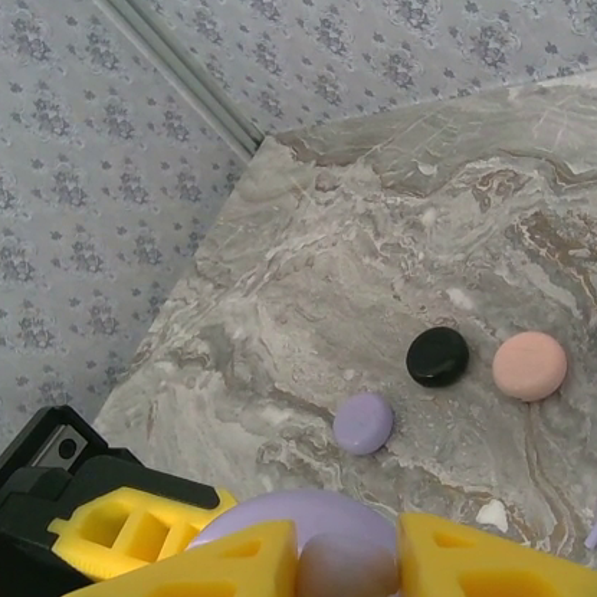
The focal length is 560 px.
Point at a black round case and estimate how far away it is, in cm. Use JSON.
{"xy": [438, 356], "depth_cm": 42.0}
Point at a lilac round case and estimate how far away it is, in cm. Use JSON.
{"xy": [366, 423], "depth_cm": 42.7}
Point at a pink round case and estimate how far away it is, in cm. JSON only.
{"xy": [528, 364], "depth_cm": 37.4}
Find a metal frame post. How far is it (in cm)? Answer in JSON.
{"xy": [173, 71], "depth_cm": 78.0}
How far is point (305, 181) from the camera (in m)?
0.702
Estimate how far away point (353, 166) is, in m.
0.659
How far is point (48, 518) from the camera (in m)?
0.132
